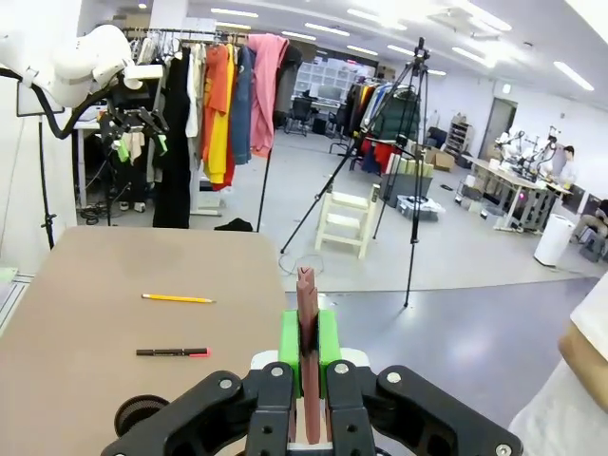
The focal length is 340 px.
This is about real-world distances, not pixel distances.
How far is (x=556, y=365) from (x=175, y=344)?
2.628 m

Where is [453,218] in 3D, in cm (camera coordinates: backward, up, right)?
(-432.2, 24.4, 198.9)

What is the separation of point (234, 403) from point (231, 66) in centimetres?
181.9

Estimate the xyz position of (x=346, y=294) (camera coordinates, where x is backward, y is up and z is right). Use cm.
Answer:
(-242.7, -41.1, 29.8)

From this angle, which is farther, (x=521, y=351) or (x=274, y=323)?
(x=521, y=351)

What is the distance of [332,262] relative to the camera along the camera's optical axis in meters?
2.765

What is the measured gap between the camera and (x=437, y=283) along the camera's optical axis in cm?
276.6

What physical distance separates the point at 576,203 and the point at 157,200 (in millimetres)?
6324

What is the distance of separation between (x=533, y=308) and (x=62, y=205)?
379.4 cm

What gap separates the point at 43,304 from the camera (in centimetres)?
56.4

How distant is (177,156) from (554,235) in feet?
14.124

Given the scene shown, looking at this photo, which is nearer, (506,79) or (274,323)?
(274,323)

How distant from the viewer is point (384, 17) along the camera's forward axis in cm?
440.1

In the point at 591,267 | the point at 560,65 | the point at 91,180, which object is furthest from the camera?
the point at 591,267

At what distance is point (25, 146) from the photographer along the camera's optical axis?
1298mm

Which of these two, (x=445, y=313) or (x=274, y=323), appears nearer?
(x=274, y=323)

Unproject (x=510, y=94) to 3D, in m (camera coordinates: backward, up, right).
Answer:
(-5.725, 2.898, 4.187)

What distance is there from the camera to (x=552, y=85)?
181.45 inches

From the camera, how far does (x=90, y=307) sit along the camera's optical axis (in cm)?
60.2

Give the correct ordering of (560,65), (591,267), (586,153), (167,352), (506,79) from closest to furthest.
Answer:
1. (167,352)
2. (560,65)
3. (591,267)
4. (586,153)
5. (506,79)

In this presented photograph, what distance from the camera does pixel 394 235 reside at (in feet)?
11.359

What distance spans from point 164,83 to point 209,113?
31.0cm

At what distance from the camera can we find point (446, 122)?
21.370ft
